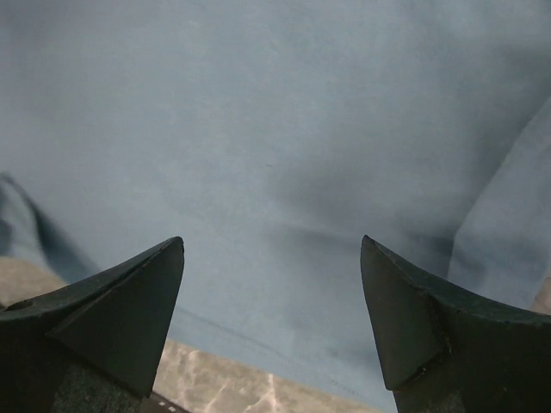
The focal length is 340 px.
<question>Do you think point x=473, y=13 or point x=167, y=52 is closer to the camera? Tell me briefly.</question>
<answer>Point x=473, y=13 is closer.</answer>
<question>Which is the more distant of point x=337, y=306 and point x=120, y=355? Tell me briefly.</question>
<answer>Point x=337, y=306 is farther.</answer>
<question>What's the distance to point x=343, y=187 from the camera position? Roughly is fine. Tell me briefly.</question>
<answer>Point x=343, y=187 sits about 0.18 metres away.</answer>
<question>Which one is more distant from the lens: point x=120, y=101 or point x=304, y=89? Tell me briefly.</question>
<answer>Probably point x=120, y=101.</answer>
<question>Give the 3D distance separating point x=120, y=355 and point x=343, y=187. Roughly is fine. Tell me briefly.</question>
<answer>Roughly 0.13 metres in a straight line.</answer>
